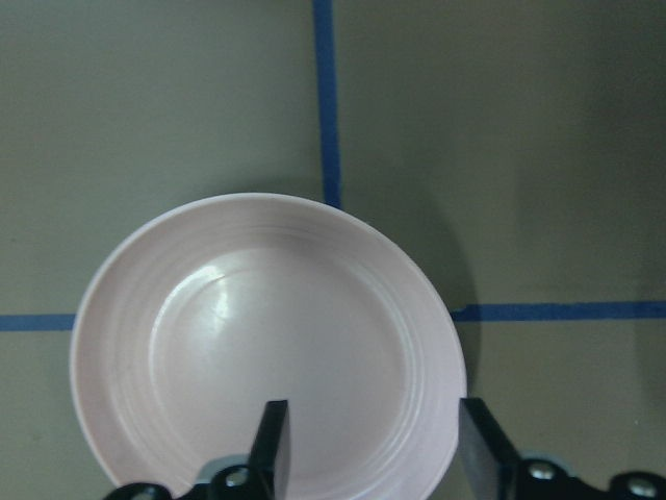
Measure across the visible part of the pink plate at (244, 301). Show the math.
Actual span: about 21.8 cm
Opposite edges: (72, 337), (461, 354)
Span in pixels = sqrt((461 - 72)^2 + (354 - 337)^2) = 389 px
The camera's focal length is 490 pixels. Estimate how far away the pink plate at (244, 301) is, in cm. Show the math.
Depth = focal length * actual span / span in pixels = 490 * 21.8 / 389 = 27.5 cm
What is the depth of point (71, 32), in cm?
27.1
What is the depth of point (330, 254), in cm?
27.4
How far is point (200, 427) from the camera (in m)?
0.303
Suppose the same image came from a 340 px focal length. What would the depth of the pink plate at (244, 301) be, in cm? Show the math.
Depth = focal length * actual span / span in pixels = 340 * 21.8 / 389 = 19.1 cm
